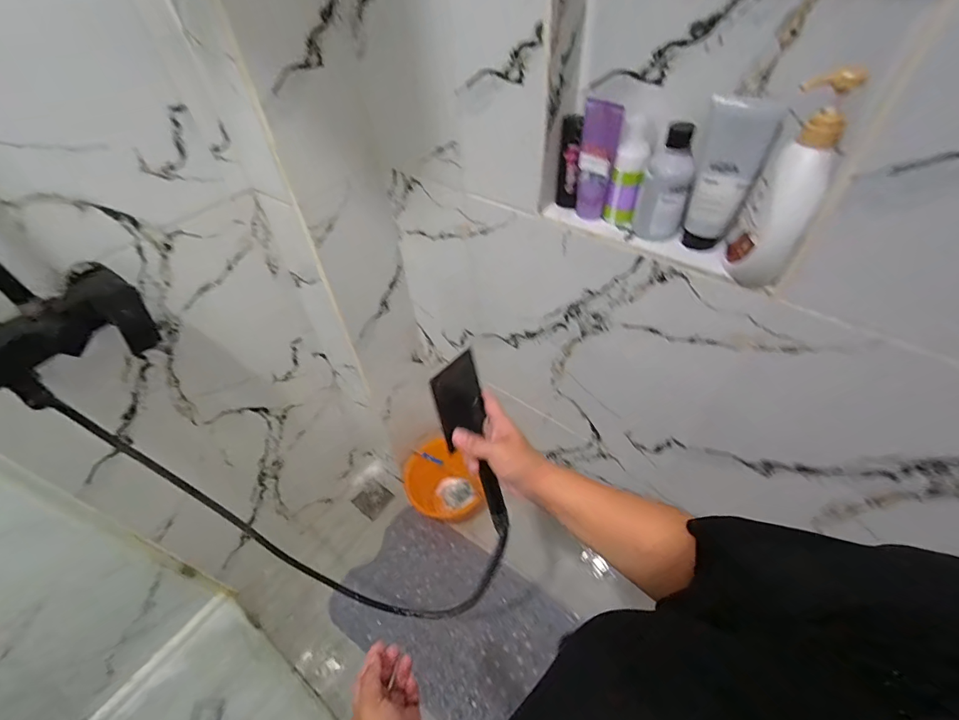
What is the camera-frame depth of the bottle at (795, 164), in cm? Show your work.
Opposite edges: (848, 67), (743, 286)
Actual size across the view ≈ 26.5 cm
Size in the image = sqrt((848 - 743)^2 + (286 - 67)^2) = 243 px
Focal length ≈ 430 px
Distance from the camera = focal length * actual size / size in the image = 430 * 26.5 / 243 = 46.9 cm
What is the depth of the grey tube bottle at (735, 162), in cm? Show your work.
Opposite edges: (746, 96), (706, 249)
Actual size across the view ≈ 19.7 cm
Size in the image = sqrt((746 - 706)^2 + (249 - 96)^2) = 158 px
Distance from the camera = focal length * actual size / size in the image = 430 * 19.7 / 158 = 53.6 cm
